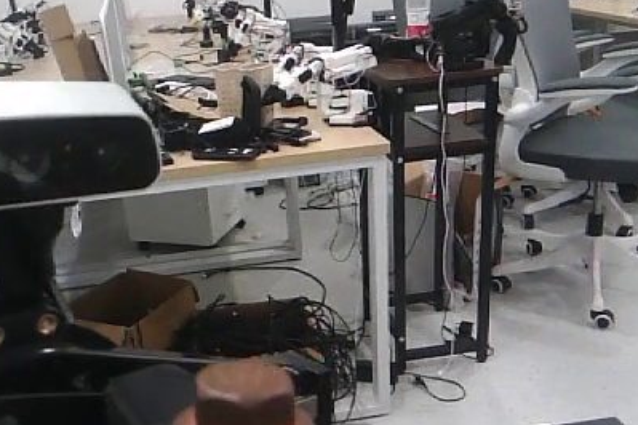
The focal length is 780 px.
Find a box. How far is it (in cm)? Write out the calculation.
Location: (138, 309)
Edges: (75, 299), (188, 318)
Span in pixels = sqrt((188 - 75)^2 + (318 - 299)^2) = 115 px
Real span ≈ 34.8 cm
Depth = focal length * real span / span in pixels = 780 * 34.8 / 115 = 236.0 cm
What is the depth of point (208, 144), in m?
1.832
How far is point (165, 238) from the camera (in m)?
3.272
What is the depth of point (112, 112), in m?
0.188
